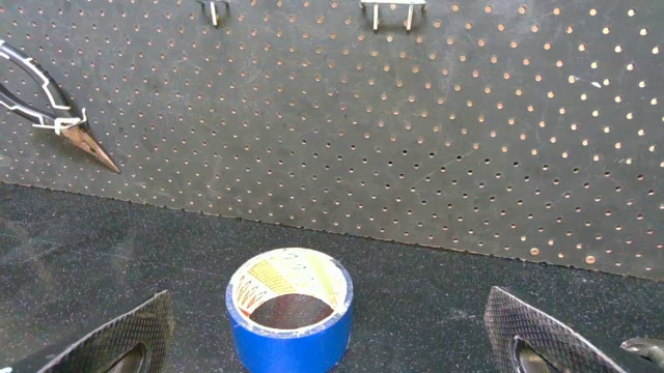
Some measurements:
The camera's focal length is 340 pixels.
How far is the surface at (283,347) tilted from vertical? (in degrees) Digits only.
3
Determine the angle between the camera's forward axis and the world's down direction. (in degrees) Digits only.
60
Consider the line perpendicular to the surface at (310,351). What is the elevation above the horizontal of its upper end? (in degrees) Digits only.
1
